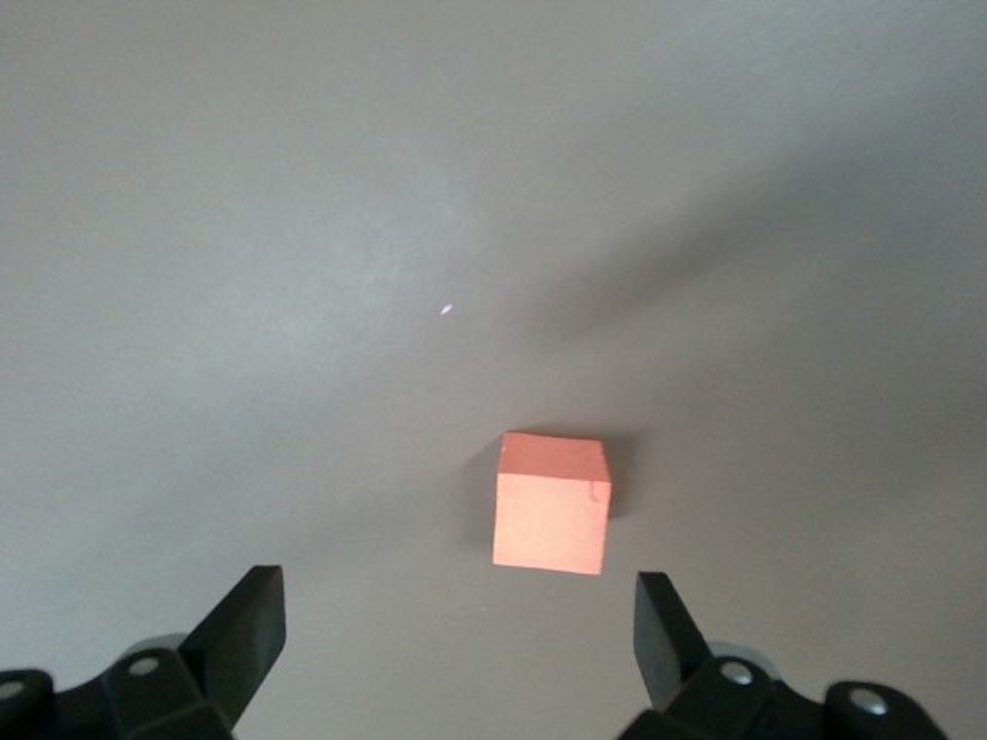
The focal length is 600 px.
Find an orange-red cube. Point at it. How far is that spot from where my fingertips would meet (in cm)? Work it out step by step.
Where the fingertips would meet: at (460, 602), depth ≈ 16.4 cm
Orange-red cube: at (552, 481), depth ≈ 32.9 cm
Forward = object depth − fingertip depth = 32.9 − 16.4 = 16.5 cm
Right of the fingertips ≈ 4.0 cm
Down from the fingertips ≈ -0.4 cm
Distance = √(forward² + right² + down²) = √(16.5² + 4.0² + (-0.4)²) = 17.0 cm
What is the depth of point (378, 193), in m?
0.348
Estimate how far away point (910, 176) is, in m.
0.326
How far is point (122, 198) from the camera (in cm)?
35.9
